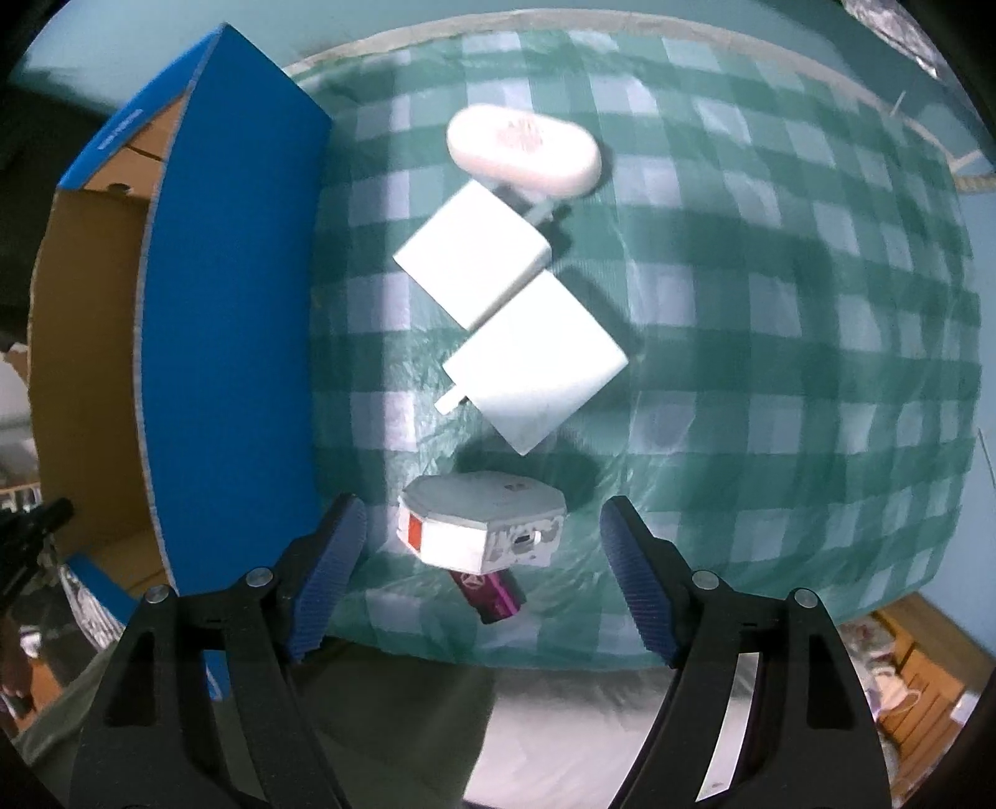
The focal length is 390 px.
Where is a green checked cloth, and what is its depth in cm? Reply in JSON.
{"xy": [779, 374], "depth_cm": 15.2}
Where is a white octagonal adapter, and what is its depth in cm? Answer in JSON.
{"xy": [480, 529], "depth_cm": 11.9}
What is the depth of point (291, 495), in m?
0.18
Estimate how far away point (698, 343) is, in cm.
16.0
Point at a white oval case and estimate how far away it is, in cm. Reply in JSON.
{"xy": [523, 153], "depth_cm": 14.2}
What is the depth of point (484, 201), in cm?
14.7
